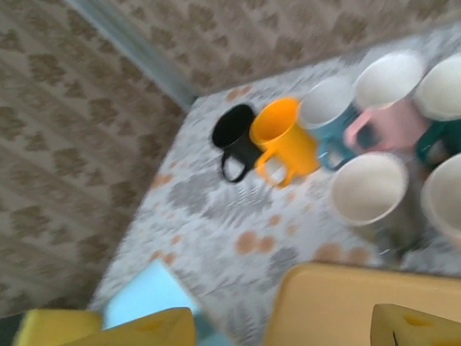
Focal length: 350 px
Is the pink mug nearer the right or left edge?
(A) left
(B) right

(B) right

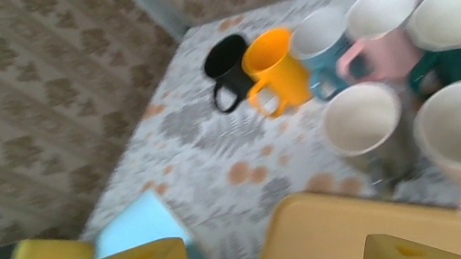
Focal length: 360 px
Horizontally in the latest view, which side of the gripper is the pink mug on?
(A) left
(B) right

(B) right

